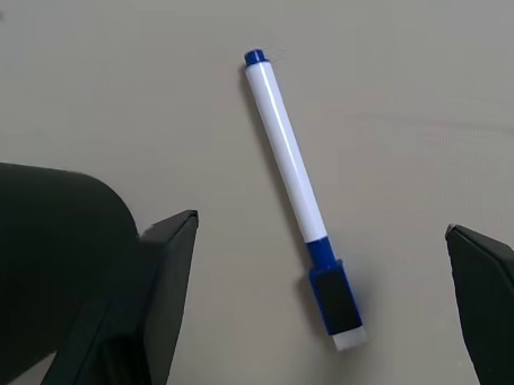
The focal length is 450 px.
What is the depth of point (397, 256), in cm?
17.3
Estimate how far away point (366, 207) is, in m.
0.173
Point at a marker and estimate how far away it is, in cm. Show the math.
Pixel: (302, 194)
Edges: (249, 51), (351, 346)
Span in pixels = √((351 − 249)² + (346 − 51)²) = 312 px
Actual span ≈ 12.0 cm
Depth = focal length × actual span ÷ span in pixels = 450 × 12.0 ÷ 312 = 17.3 cm
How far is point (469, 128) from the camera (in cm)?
16.7
